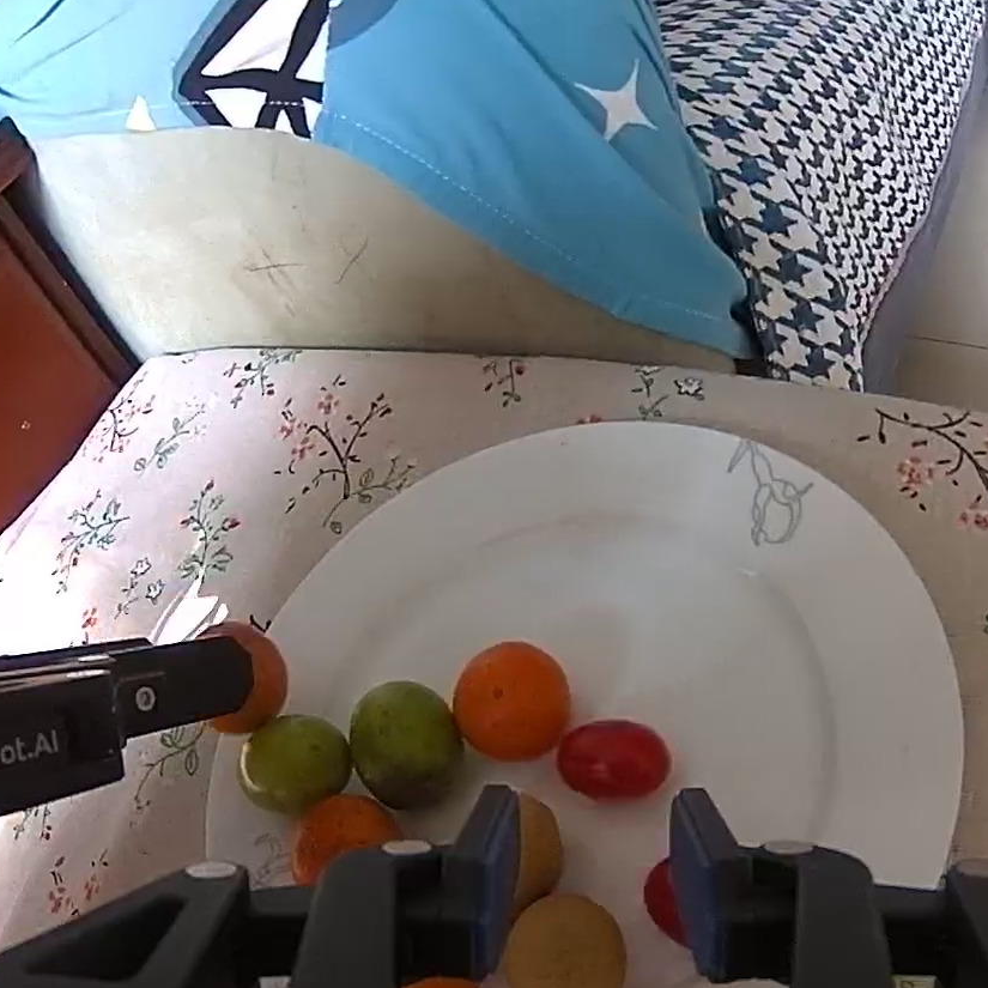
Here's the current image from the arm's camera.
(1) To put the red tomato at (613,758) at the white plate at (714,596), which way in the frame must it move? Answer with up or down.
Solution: up
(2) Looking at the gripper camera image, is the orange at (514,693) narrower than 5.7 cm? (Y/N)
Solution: Y.
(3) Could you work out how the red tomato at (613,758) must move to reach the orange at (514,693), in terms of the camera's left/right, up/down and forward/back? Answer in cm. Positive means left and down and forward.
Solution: 2.4, -1.5, 0.5
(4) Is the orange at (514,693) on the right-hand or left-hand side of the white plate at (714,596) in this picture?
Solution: left
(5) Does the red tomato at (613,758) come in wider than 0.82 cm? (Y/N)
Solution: Y.
